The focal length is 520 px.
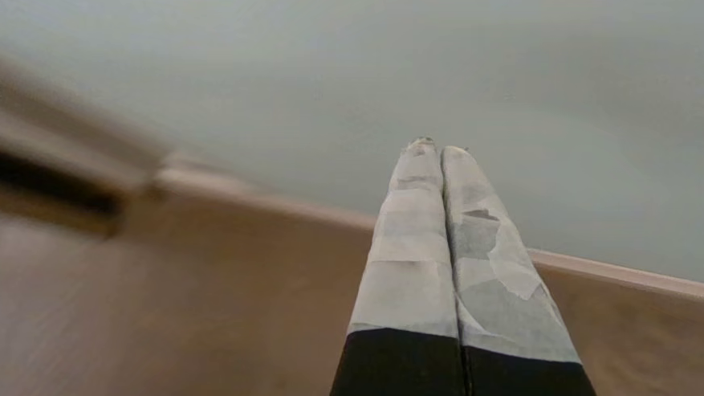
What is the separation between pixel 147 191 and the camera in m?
1.017

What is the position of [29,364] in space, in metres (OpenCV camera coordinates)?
(-0.619, 0.320, 1.048)

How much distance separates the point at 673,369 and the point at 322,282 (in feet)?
1.782

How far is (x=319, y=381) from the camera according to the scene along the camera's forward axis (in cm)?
84.7

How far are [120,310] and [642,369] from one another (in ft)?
2.940

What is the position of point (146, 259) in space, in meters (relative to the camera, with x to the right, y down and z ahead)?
(-0.390, 0.118, 1.024)

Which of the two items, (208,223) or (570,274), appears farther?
(208,223)

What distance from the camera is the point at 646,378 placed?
27.38 inches

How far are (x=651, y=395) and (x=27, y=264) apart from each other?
46.08 inches

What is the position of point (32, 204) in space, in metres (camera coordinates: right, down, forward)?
(-0.526, 0.010, 0.894)

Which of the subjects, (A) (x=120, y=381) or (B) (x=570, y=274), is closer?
(B) (x=570, y=274)

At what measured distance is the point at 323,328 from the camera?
86.9 cm

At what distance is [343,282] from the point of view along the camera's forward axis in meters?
0.880

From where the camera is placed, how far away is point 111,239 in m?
1.064

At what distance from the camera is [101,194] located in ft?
3.535

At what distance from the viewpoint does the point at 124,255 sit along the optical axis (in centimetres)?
104.5

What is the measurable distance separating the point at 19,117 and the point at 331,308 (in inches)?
20.74

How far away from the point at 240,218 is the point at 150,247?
0.196m

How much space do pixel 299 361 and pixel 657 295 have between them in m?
0.560

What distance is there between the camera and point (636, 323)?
2.348 feet
